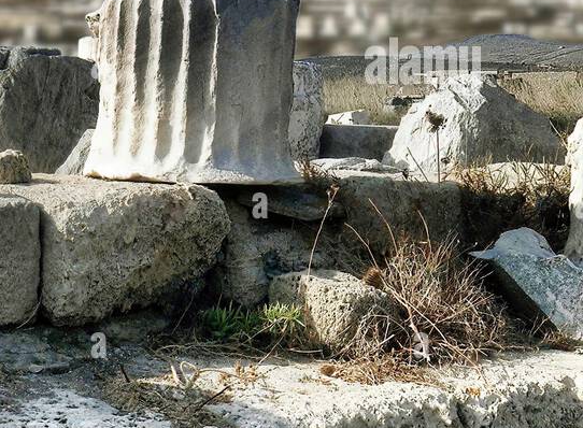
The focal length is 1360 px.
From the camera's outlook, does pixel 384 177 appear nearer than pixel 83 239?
No

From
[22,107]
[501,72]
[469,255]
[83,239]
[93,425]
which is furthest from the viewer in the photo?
[501,72]

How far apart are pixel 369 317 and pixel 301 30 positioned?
305 cm

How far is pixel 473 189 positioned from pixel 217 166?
1322 millimetres

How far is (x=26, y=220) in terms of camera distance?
4.64 meters

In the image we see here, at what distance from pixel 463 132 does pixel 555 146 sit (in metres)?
0.69

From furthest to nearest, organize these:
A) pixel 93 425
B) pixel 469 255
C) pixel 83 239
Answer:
pixel 469 255 > pixel 83 239 > pixel 93 425

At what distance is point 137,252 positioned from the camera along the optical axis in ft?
15.8

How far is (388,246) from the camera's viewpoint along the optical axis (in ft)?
18.1

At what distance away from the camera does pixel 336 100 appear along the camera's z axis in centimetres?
1032

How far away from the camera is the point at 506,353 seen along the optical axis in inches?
196

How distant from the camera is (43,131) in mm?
7604

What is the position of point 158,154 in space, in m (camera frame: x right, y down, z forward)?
(-0.51, -0.23, 5.36)

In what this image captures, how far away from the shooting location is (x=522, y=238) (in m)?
5.58

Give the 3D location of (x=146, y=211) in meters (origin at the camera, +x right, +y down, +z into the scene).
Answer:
(-0.50, -0.01, 4.82)

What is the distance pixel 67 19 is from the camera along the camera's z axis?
699cm

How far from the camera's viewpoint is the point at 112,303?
4.82 metres

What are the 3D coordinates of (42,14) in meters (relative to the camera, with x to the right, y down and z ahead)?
(-1.27, -1.02, 7.08)

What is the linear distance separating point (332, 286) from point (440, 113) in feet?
10.00

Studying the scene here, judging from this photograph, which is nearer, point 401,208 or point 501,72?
point 401,208

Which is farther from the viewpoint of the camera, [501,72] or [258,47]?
[501,72]

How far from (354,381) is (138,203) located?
3.22 feet

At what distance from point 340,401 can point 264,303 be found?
0.95m
